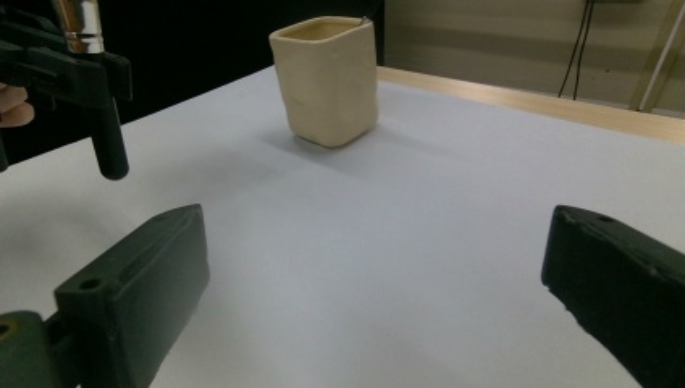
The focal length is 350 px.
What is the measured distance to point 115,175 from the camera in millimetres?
223

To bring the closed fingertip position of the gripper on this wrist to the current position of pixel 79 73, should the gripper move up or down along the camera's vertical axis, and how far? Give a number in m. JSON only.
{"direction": "up", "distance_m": 0.069}

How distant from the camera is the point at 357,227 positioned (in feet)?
0.872

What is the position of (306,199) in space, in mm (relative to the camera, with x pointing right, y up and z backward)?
(-30, -5, -301)

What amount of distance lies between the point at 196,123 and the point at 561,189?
414 mm

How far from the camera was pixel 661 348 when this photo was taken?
0.062 m

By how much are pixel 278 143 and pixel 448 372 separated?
0.933ft

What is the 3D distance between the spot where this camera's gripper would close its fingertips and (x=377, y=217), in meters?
0.161

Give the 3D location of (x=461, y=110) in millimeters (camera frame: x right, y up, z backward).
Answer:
(135, 94, -397)

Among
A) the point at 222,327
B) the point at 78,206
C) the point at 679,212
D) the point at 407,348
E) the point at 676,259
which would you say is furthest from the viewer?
the point at 78,206

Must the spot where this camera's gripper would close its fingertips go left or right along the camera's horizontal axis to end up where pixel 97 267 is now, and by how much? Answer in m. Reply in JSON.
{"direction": "left", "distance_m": 0.052}

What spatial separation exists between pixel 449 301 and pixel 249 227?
16.0 cm

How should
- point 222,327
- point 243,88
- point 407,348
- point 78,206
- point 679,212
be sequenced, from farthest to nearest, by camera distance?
point 243,88 > point 78,206 > point 679,212 > point 222,327 > point 407,348

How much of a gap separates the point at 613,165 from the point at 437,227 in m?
0.164

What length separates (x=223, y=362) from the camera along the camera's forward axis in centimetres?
19.3

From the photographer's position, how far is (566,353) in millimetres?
175

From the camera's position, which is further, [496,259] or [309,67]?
[309,67]

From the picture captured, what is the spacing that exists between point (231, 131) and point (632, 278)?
0.416 m

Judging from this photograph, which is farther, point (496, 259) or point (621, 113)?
point (621, 113)

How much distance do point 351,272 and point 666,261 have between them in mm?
181

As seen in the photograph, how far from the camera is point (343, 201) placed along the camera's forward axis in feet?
0.960

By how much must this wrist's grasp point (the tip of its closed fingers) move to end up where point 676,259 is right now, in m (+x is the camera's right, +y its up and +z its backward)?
(0.053, -0.006, 0.048)

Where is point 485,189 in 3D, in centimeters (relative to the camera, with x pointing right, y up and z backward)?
(11.6, 0.3, -28.2)

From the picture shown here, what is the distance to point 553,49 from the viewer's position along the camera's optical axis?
1.244 m

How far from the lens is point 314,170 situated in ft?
1.099

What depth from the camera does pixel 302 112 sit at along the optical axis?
0.351 metres

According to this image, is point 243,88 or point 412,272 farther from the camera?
point 243,88
